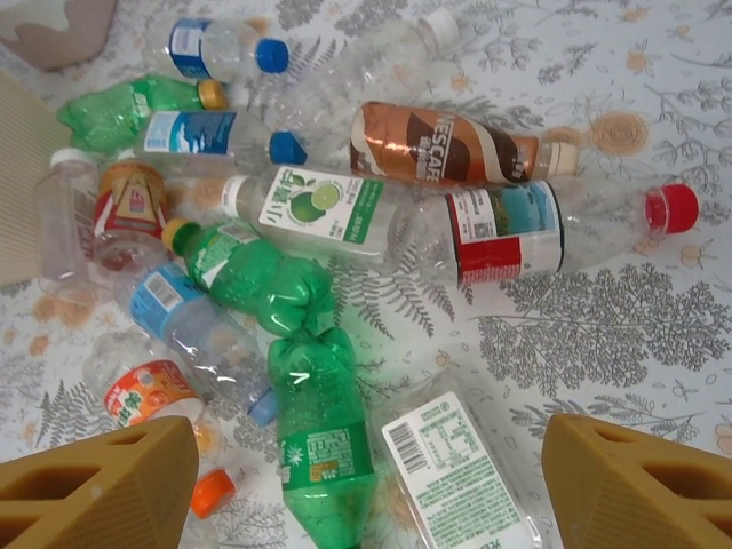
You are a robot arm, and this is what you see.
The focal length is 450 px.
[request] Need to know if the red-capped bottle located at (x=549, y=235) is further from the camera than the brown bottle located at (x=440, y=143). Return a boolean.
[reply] false
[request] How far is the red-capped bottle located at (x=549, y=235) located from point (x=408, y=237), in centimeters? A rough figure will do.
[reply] Best guess: 10 cm.
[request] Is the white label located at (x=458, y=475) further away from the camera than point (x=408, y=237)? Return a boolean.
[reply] false
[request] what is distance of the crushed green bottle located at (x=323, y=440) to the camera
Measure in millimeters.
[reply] 273 mm from the camera.
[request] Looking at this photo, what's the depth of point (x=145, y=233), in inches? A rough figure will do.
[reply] I'd say 15 in.
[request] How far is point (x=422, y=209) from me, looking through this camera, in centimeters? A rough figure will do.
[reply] It's 30 cm away.
